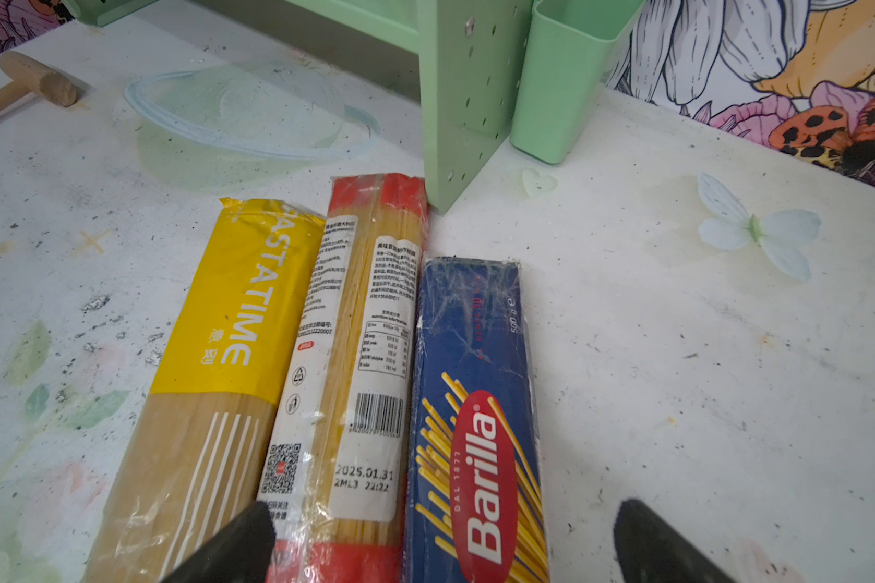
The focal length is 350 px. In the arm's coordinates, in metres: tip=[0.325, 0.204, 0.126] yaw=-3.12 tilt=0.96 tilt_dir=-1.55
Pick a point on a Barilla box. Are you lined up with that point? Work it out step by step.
Barilla box: at (476, 547)
Spot straight below the gripper: (439, 519)
Error right in the picture ≈ 0.017 m
Error up in the picture ≈ -0.010 m
Picture right, in the arm's axes = (cos(yaw), sin(yaw)) = (cos(-3.12), sin(-3.12)) = (-1.000, -0.022)
Picture up, in the arm's axes = (-sin(yaw), cos(yaw)) = (0.022, -1.000)
Move = error right * picture right + error up * picture up = 0.017 * (-1.000, -0.022) + (-0.010) * (0.022, -1.000) = (-0.017, 0.010) m
Target = tip + move = (0.325, 0.204) + (-0.017, 0.010) = (0.308, 0.214) m
Length of the move = sqrt((-0.017)^2 + 0.010^2) = 0.01972 m
Lined up (within 0.02 m)? 0.01972 < 0.02, so yes
